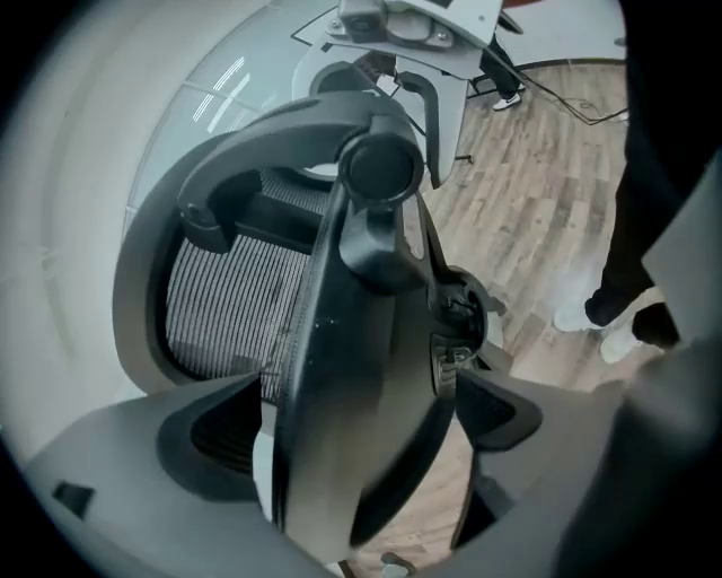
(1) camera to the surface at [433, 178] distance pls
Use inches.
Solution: 4.9 inches, roughly.
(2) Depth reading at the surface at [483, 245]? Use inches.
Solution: Its depth is about 36.0 inches.
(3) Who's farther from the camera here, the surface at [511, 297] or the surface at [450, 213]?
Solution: The surface at [450, 213], I'd say.
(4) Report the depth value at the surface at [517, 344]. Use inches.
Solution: 25.1 inches from the camera.
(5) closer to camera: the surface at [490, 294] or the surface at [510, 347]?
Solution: The surface at [510, 347] is closer.
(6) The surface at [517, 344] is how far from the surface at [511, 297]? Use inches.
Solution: Roughly 9.7 inches.
